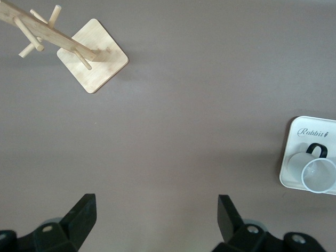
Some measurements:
1. Along the viewing direction, how far away is pixel (173, 66)?
A: 1.321 m B: 0.610 m
B: 0.610 m
2. What depth does the camera see the cup located at (318, 173) at?
A: 0.596 m B: 0.202 m C: 0.347 m D: 1.024 m
A: 0.596 m
3. Give an estimate of the distance between pixel (173, 66) and the cup located at (318, 173).
A: 0.280 m B: 0.148 m C: 0.529 m
C: 0.529 m
4. Report the depth value at pixel (72, 169).
A: 0.410 m B: 0.666 m
B: 0.666 m
5. Checking: how far is pixel (66, 155) from my camera right now?
A: 0.663 m B: 1.189 m C: 0.369 m
A: 0.663 m
6. Ranking pixel (242, 28) and pixel (11, 221) by distance from the camera, which comes out farther?
A: pixel (11, 221) B: pixel (242, 28)
A: pixel (11, 221)
